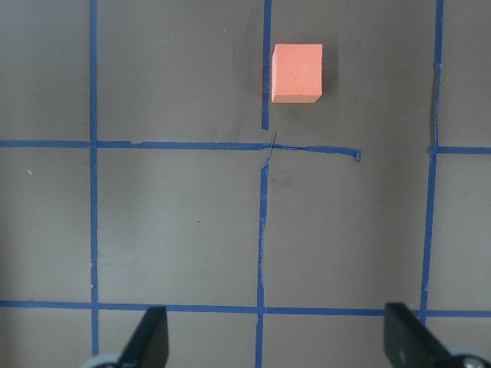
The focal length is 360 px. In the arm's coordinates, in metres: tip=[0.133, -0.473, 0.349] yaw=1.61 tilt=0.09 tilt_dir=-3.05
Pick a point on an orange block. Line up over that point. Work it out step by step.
Orange block: at (297, 63)
Going straight down, the gripper lands at: (259, 223)
Offset right in the picture ~ 0.048 m
Offset up in the picture ~ 0.202 m
Picture right, in the arm's axes = (cos(yaw), sin(yaw)) = (cos(1.61), sin(1.61)) = (-0.039, 0.999)
Picture up, in the arm's axes = (-sin(yaw), cos(yaw)) = (-0.999, -0.039)
Move = offset right * picture right + offset up * picture up = 0.048 * (-0.039, 0.999) + 0.202 * (-0.999, -0.039) = (-0.204, 0.040) m
Goal = tip + move = (0.133, -0.473) + (-0.204, 0.040) = (-0.071, -0.433) m
Distance to move = sqrt((-0.204)**2 + 0.040**2) = 0.208 m
Already lined up (within 0.02 m)? 0.208 >= 0.02, so no
